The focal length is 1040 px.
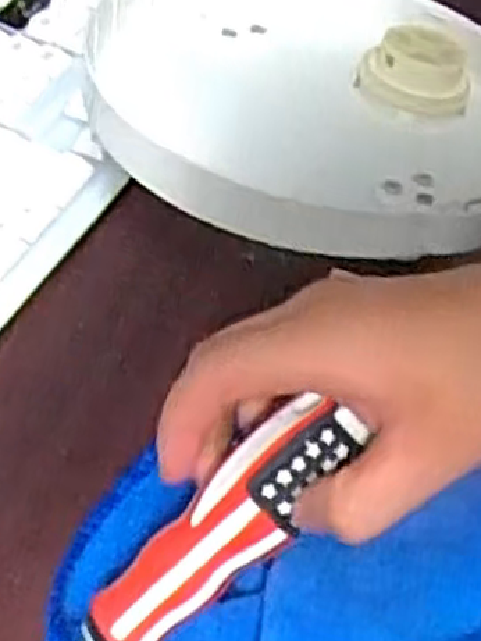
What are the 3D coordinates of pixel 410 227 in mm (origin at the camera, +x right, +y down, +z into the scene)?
(63, -34, 380)

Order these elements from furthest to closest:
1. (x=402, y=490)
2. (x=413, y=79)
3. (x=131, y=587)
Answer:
(x=413, y=79), (x=131, y=587), (x=402, y=490)

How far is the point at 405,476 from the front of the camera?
0.968 ft

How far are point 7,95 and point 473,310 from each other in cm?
30.6

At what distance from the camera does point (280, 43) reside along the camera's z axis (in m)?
0.498

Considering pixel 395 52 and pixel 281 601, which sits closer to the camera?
pixel 281 601

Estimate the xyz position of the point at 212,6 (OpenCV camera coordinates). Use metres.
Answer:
(-0.014, -0.152, 0.496)

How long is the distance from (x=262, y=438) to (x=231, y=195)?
0.322ft

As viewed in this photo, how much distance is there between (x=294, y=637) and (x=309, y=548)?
0.028 meters

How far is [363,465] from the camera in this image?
296 millimetres

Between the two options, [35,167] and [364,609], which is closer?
[364,609]

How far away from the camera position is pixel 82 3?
0.558 meters

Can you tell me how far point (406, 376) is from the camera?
0.966ft

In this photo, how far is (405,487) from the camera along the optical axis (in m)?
0.295

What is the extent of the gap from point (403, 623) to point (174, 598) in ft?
0.227

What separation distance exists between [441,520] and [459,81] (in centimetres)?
22.4

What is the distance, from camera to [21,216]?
1.552ft

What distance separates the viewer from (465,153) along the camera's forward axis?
1.561ft

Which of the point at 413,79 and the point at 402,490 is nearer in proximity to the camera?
the point at 402,490

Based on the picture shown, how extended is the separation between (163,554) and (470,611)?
3.70 inches

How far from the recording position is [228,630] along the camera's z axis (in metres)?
0.334

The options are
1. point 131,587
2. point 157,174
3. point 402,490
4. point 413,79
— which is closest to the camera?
point 402,490

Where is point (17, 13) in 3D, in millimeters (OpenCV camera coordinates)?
(-121, -168, 568)
